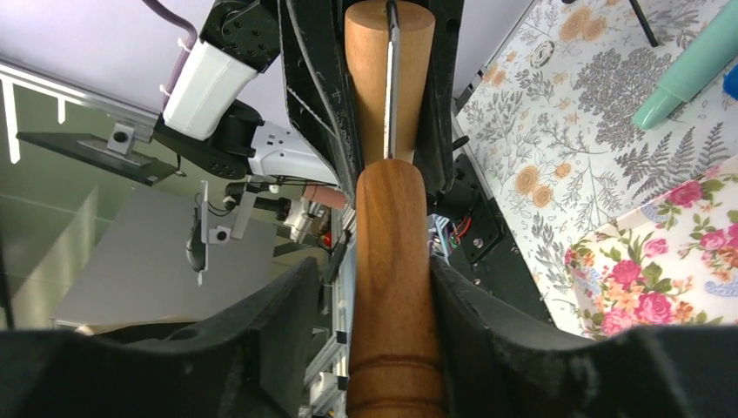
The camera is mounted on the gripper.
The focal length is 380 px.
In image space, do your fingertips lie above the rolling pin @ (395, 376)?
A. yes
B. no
A. yes
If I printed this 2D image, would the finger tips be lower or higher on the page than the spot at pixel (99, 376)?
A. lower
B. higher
B. higher
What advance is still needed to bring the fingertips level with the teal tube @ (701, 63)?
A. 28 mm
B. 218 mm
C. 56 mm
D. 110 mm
B. 218 mm
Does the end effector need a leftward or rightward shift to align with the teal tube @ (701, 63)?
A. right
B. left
A. right
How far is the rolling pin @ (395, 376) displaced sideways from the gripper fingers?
7 mm right
